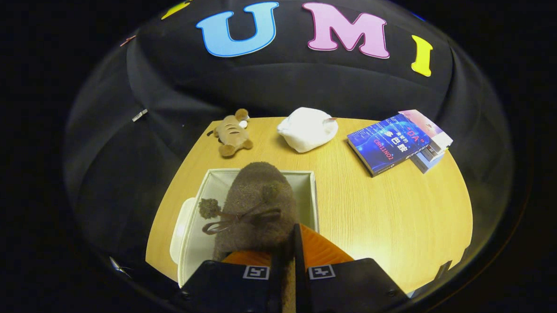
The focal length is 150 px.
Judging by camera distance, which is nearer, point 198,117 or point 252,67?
point 252,67

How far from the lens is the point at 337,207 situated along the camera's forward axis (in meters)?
0.345

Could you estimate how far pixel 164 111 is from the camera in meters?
0.682

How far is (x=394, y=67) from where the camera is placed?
417mm

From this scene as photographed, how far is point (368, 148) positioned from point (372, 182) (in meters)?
0.117

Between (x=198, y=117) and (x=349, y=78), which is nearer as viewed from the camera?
(x=349, y=78)

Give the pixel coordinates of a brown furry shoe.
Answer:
(259, 202)

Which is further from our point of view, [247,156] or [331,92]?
[331,92]

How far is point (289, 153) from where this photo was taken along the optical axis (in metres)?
0.501

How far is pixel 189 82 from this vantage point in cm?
59.8

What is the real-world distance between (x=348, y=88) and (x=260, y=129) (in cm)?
42.9

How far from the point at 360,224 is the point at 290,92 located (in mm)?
618

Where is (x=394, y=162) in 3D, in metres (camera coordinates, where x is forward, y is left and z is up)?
(0.350, -0.329, -0.014)

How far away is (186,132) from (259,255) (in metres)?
0.975

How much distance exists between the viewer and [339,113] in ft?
2.199

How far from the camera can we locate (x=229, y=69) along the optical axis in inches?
21.41

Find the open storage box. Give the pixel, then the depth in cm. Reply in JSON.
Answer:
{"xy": [313, 195], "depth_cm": 21.1}

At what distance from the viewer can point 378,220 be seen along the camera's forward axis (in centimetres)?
29.3

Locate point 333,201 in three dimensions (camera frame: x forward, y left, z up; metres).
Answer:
(0.360, -0.139, -0.130)
